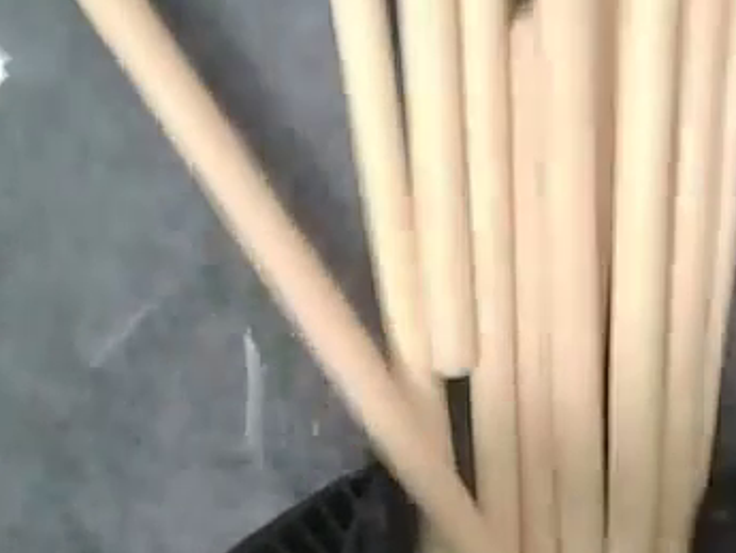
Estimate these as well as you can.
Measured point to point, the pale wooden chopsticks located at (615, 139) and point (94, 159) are 5.7 cm apart.
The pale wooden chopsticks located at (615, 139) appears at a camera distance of 10.4 cm.
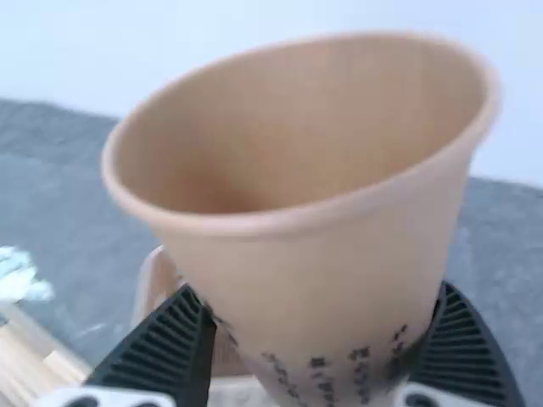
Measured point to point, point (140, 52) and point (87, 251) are 22.1 cm apart.
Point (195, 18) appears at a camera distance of 38.5 cm.
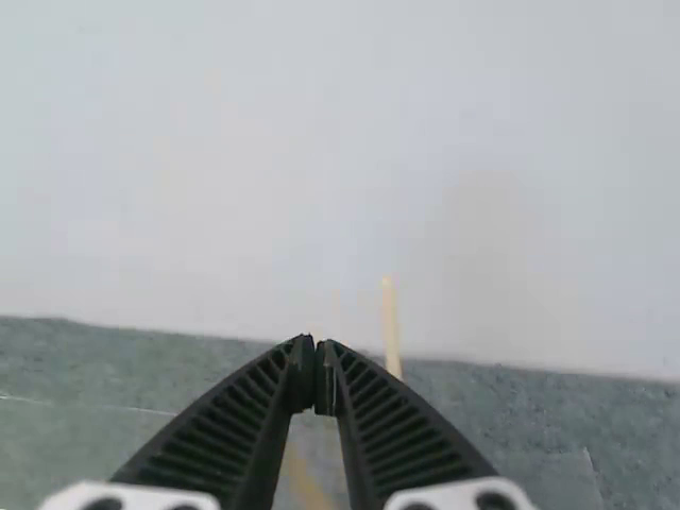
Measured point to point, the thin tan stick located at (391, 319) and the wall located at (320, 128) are 20.5 cm apart.
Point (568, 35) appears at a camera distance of 31.9 cm.
